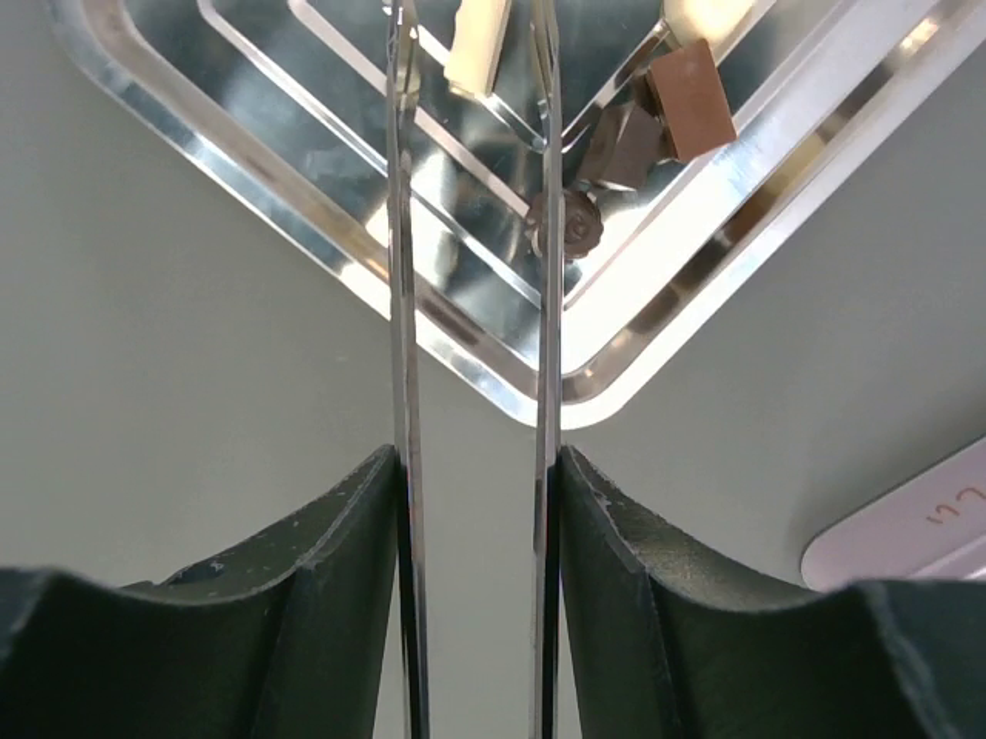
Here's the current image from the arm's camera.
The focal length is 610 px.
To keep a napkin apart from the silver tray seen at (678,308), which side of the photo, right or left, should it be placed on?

left

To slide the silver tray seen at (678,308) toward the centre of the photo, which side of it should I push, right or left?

right

